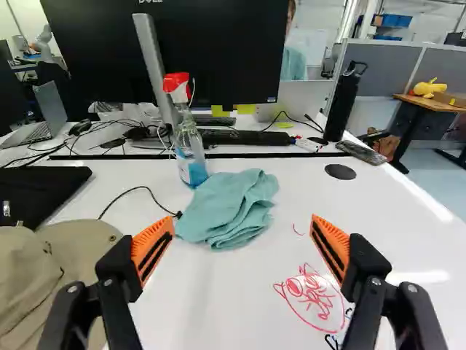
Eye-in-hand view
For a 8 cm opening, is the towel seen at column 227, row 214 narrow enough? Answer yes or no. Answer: No
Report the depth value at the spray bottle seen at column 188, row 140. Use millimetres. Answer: The spray bottle seen at column 188, row 140 sits 404 mm from the camera.
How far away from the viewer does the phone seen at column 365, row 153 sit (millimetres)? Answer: The phone seen at column 365, row 153 sits 615 mm from the camera.
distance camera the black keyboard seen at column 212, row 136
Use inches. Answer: From the lens, the black keyboard seen at column 212, row 136 is about 27.1 in away.
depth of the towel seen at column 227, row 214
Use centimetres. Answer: The range from the camera to the towel seen at column 227, row 214 is 35.3 cm.
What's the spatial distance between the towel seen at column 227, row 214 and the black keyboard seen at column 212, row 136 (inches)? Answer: As the crow flies, the towel seen at column 227, row 214 to the black keyboard seen at column 212, row 136 is 16.6 in.
